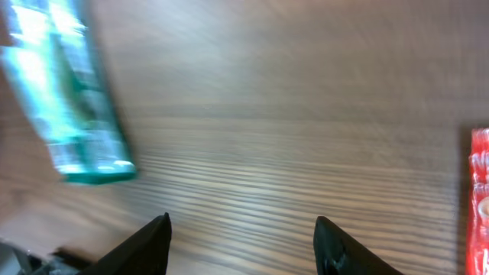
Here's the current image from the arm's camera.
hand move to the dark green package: 0.21 m to the left, 0.03 m up, 0.20 m forward
